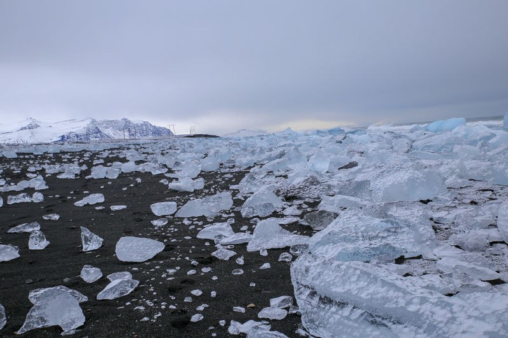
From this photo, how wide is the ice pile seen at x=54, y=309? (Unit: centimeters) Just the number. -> 33.9
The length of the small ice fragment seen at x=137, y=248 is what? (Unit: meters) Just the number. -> 0.381
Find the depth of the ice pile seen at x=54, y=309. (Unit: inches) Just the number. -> 69.6
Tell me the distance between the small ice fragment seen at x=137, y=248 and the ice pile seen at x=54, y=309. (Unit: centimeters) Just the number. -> 79.7
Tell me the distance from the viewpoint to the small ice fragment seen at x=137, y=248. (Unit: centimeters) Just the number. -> 253.2
